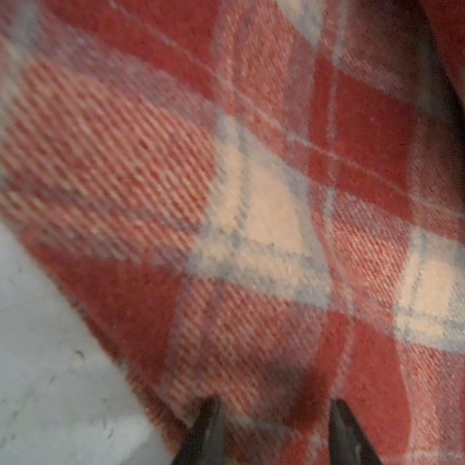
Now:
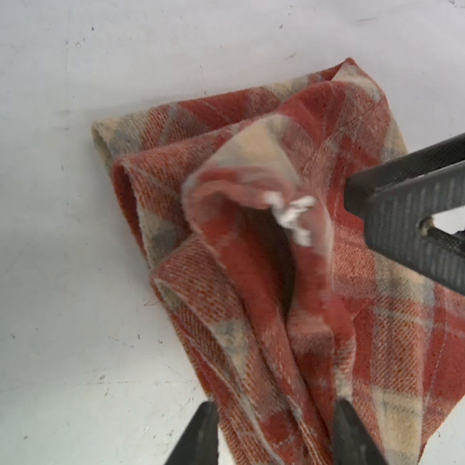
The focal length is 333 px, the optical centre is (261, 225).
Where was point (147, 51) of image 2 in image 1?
out of view
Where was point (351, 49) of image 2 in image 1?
out of view
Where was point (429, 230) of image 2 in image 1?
moved
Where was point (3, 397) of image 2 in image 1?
out of view
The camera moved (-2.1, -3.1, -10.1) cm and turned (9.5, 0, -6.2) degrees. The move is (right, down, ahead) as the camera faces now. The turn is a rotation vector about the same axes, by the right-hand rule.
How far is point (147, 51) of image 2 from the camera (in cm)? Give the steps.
Match in image 1: out of view, so can't triangulate
Depth ~ 18.4 cm
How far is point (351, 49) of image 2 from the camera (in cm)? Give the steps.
Match in image 1: out of view, so can't triangulate
Depth ~ 29.1 cm
